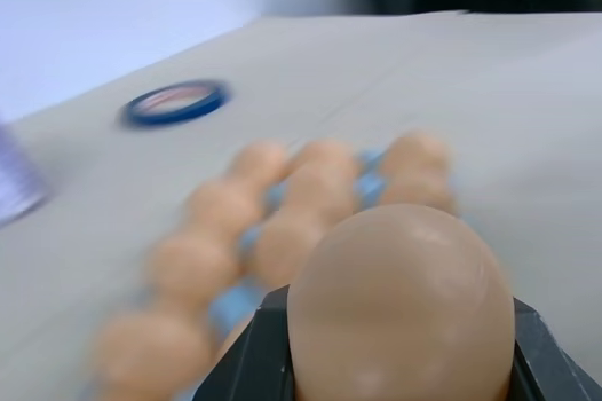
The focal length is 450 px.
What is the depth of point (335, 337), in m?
0.067
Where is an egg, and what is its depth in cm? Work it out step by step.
Position in the image: (402, 314)
Edge pixels: (290, 341), (513, 341)
Span in pixels = 513 − 290 = 223 px
True span ≈ 3.5 cm
Depth = focal length × true span ÷ span in pixels = 450 × 3.5 ÷ 223 = 7.1 cm
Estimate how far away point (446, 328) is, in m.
0.065
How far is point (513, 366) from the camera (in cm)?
7.0
